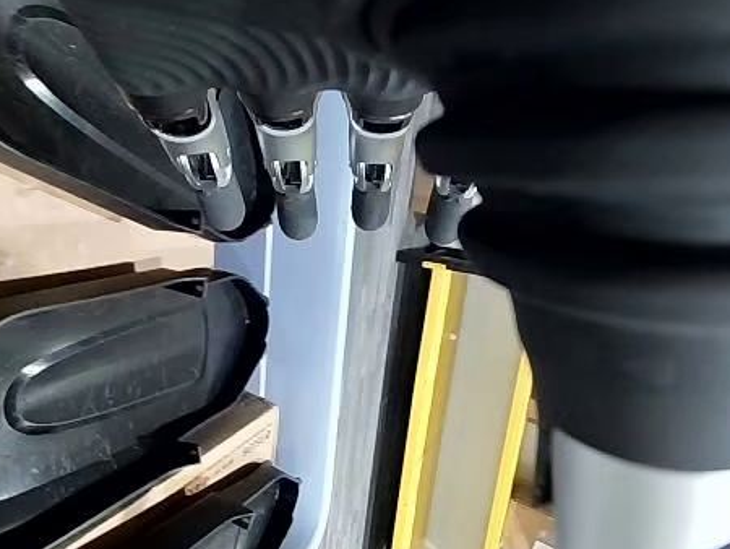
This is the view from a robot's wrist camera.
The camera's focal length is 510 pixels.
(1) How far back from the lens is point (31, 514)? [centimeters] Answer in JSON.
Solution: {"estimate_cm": 26.2}
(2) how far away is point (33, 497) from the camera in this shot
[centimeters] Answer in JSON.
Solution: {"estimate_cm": 26.2}
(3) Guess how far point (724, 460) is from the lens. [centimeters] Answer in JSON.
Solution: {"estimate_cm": 5.6}
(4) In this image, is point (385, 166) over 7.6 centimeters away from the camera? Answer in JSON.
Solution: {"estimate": true}
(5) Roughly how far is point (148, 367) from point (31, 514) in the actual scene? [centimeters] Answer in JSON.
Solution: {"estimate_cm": 10.6}
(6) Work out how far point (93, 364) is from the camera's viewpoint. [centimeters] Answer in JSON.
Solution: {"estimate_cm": 28.6}
